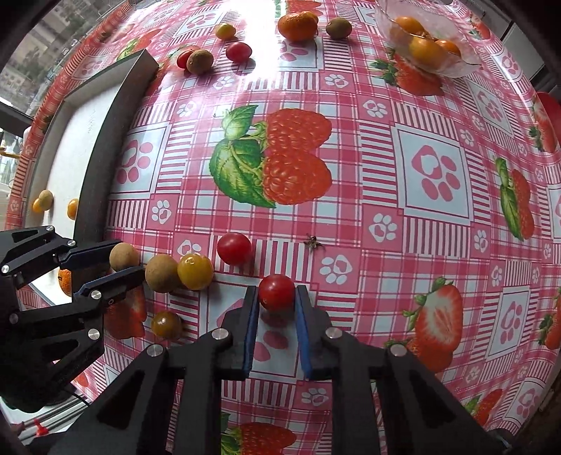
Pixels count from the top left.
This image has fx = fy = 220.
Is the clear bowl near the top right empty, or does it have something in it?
It has something in it
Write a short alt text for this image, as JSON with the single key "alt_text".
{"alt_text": "Black robot gripper over small round fruits or vegetables on a strawberry-patterned tablecloth"}
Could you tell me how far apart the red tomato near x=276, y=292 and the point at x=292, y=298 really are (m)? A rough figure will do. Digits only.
0.01
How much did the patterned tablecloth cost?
The photo can't show what the tablecloth cost, so I can't tell.
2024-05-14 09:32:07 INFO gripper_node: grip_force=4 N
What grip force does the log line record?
4 N
